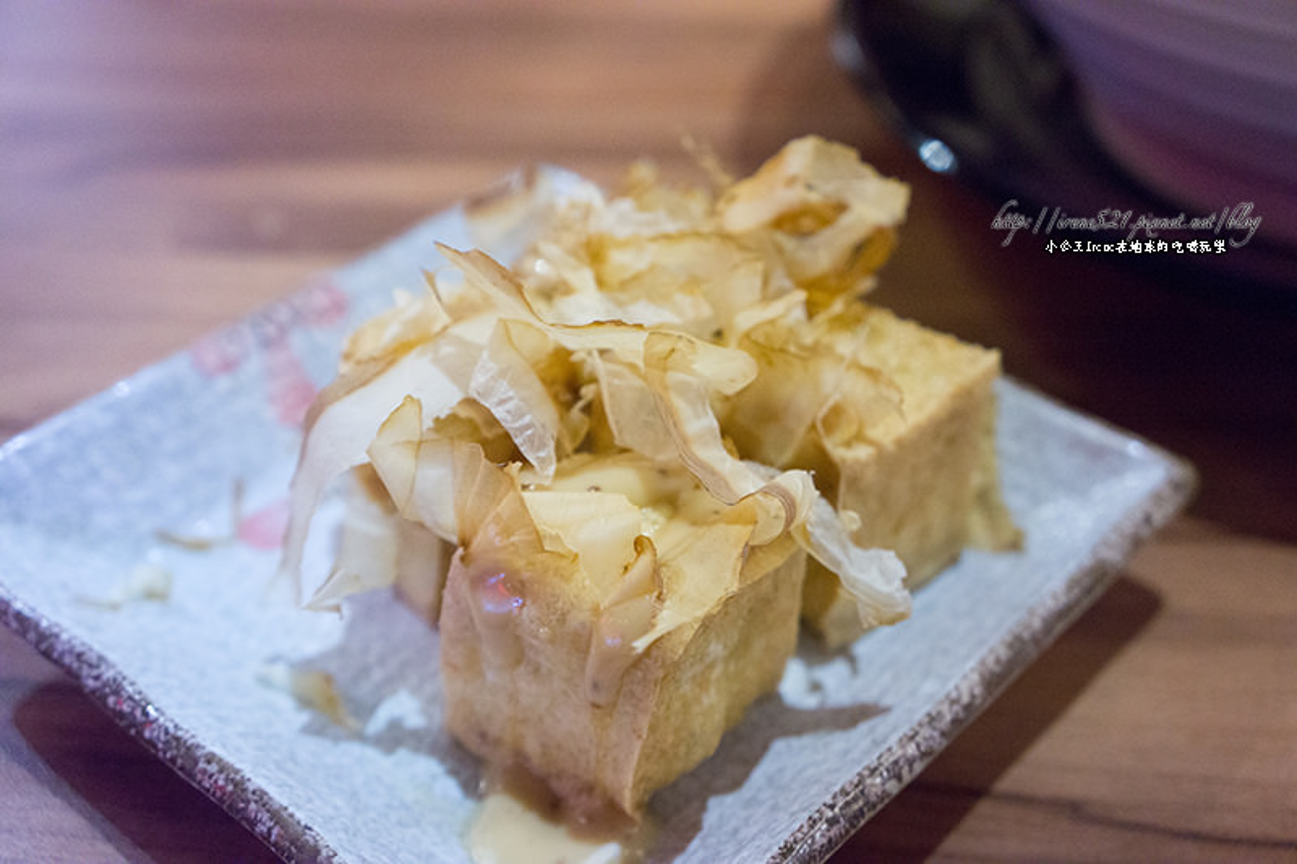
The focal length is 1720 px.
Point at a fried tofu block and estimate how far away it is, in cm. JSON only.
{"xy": [642, 701], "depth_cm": 22.6}
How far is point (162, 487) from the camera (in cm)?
28.5
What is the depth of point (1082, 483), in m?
0.295
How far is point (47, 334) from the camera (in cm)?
32.8
